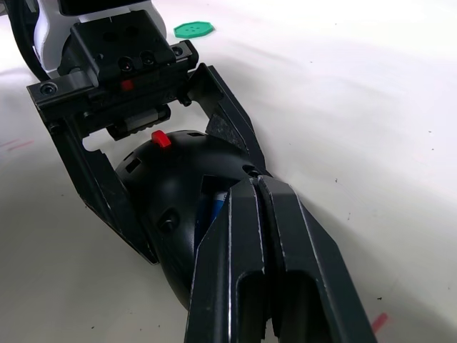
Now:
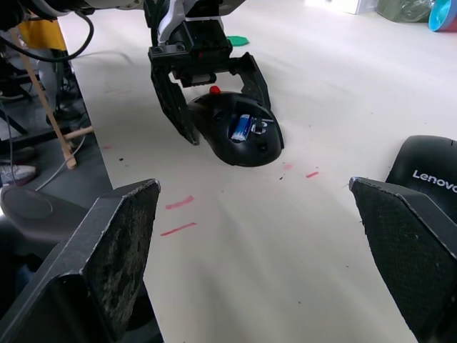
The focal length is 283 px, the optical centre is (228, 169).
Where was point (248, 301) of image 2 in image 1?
out of view
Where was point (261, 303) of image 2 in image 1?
out of view
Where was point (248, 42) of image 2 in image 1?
[212, 29]
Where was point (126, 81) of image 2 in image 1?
[28, 121]
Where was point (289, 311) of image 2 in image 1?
out of view
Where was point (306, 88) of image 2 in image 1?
[310, 94]
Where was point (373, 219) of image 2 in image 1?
on the gripper
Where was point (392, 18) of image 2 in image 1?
out of view
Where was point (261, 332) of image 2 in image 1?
out of view
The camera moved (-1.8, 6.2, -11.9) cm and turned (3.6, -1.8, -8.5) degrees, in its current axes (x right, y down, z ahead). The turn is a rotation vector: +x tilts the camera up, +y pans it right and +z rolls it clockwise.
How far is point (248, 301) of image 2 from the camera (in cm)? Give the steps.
Match in image 1: out of view, so can't triangulate
Estimated depth ≈ 13.6 cm
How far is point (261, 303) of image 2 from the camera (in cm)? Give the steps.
Match in image 1: out of view, so can't triangulate
Estimated depth ≈ 13.5 cm
